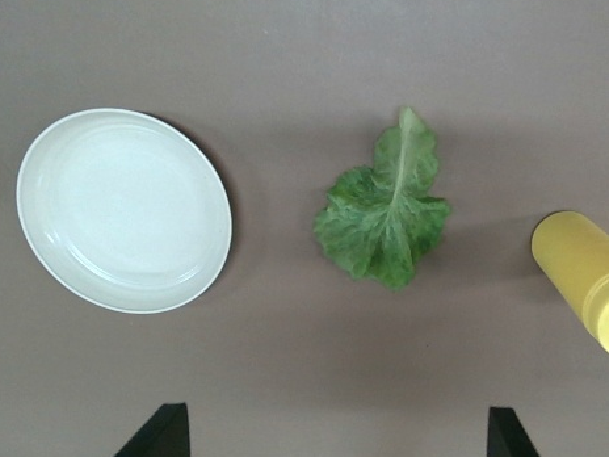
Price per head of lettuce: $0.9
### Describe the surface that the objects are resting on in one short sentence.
The objects rest on a plain, smooth, greyish-brown surface.

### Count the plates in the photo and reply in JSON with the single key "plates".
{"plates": 1}

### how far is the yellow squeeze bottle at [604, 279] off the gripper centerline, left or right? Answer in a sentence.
I'd say 6.8 inches to the right.

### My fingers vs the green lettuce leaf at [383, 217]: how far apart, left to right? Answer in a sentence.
It comes to 0.8 inches to the right.

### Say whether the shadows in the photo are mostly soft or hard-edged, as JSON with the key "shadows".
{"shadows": "soft"}

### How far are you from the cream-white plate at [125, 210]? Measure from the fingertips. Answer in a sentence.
It measures 16.0 inches.

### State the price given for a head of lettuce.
$0.9 per head

